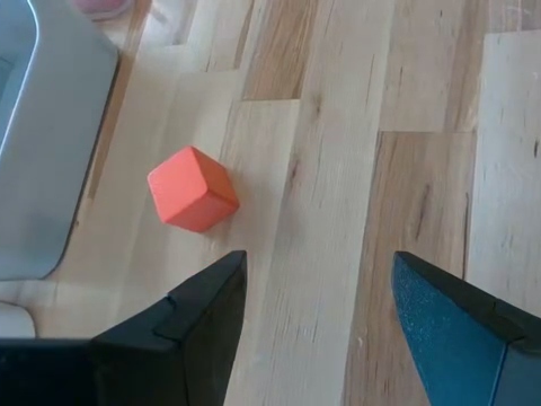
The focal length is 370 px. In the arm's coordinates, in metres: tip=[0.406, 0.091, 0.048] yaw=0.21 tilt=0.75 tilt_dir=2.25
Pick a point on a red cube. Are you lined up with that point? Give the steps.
Red cube: at (192, 190)
Going straight down, the gripper lands at: (368, 287)
Error right in the image ≈ -0.074 m
Error up in the image ≈ 0.044 m
Image right, in the arm's axes = (cos(yaw), sin(yaw)) = (cos(0.21), sin(0.21)) = (0.978, 0.208)
Image up, in the arm's axes = (-sin(yaw), cos(yaw)) = (-0.208, 0.978)
Move = error right * image right + error up * image up = -0.074 * (0.978, 0.208) + 0.044 * (-0.208, 0.978) = (-0.082, 0.028) m
New position = tip + move = (0.406, 0.091) + (-0.082, 0.028) = (0.324, 0.119) m
Length of the move = sqrt((-0.082)^2 + 0.028^2) = 0.087 m
Lined up (within 0.02 m)? 0.087 >= 0.02, so no
